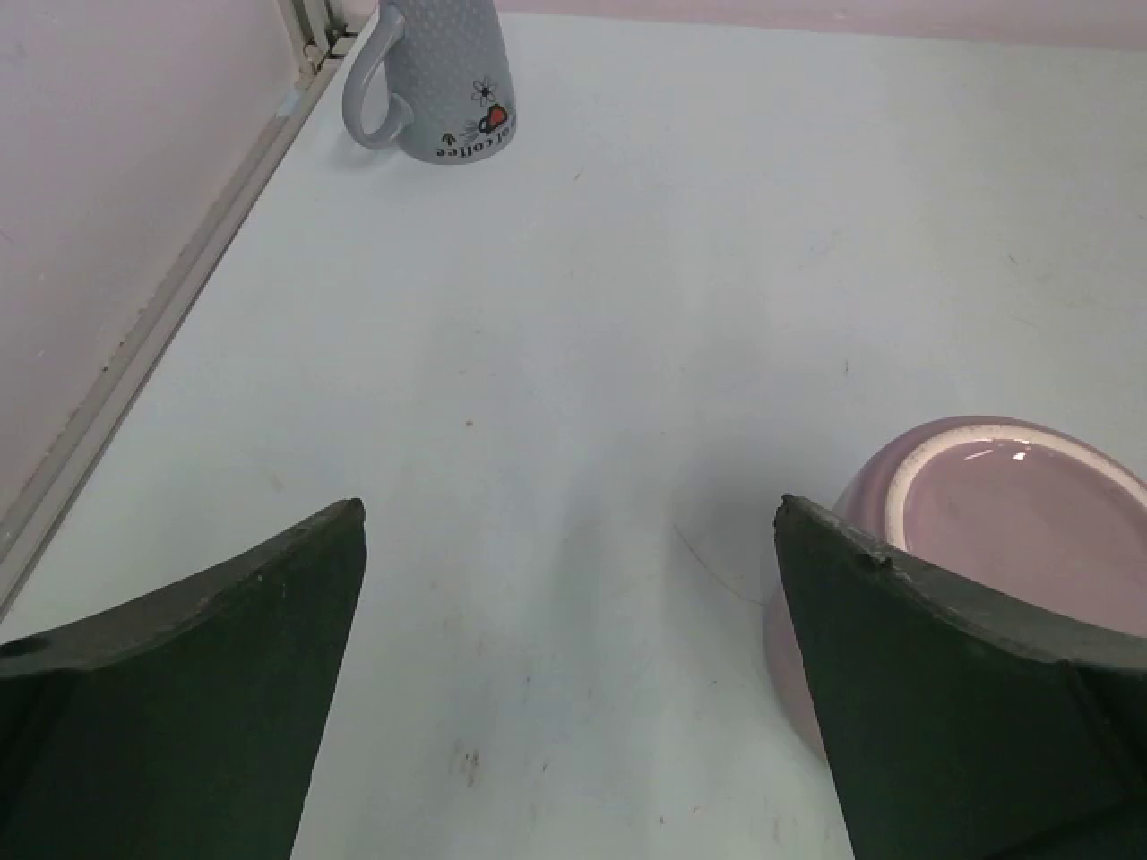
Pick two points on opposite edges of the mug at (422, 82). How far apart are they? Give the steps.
Physical size: about 8.3 cm
Edge pixels: (346, 82), (511, 82)
Size in the image = 511 - 346 = 165 px
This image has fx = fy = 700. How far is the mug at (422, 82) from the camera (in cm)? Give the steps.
Distance = focal length * physical size / size in the image = 700 * 8.3 / 165 = 35.2 cm
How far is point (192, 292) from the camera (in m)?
0.330
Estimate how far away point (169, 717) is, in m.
0.079
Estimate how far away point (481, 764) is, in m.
0.210
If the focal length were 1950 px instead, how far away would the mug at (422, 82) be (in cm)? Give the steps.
Distance = focal length * physical size / size in the image = 1950 * 8.3 / 165 = 98.1 cm
